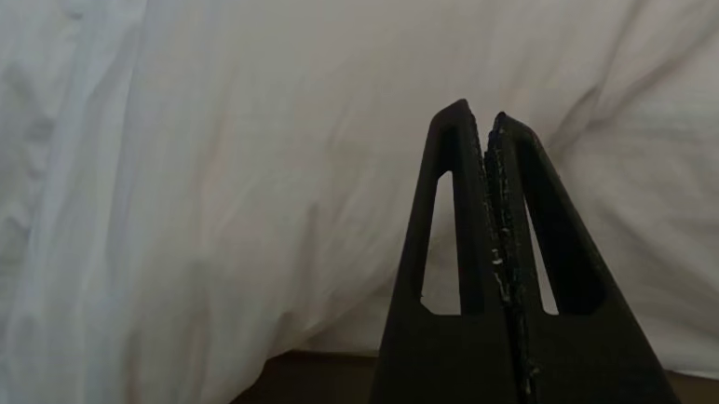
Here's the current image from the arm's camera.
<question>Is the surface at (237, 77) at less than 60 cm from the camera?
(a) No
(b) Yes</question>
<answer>b</answer>
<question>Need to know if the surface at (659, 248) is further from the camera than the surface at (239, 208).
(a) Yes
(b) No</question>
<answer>a</answer>
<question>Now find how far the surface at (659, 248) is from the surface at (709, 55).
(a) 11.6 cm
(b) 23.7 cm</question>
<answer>a</answer>
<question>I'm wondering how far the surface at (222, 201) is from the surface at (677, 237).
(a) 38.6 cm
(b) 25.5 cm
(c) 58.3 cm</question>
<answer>b</answer>
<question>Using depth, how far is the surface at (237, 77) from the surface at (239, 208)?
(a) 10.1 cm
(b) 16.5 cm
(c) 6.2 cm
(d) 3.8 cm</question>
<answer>c</answer>
